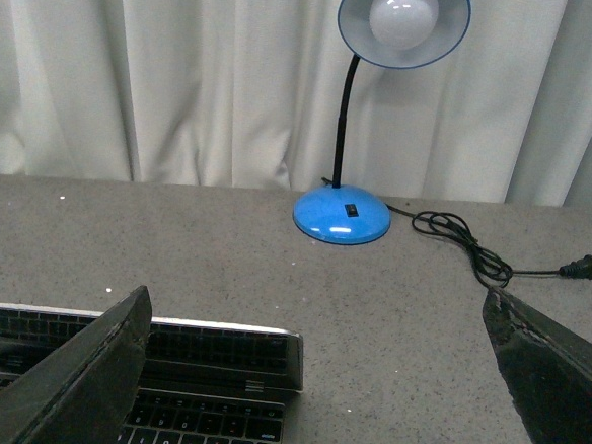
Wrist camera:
Along the approach direction, how far must the gripper still advance to reach the blue desk lamp? Roughly is fine. -> Roughly 32 centimetres
Side offset from my fingertips to the blue desk lamp? Roughly is fine. -> Right by 11 centimetres
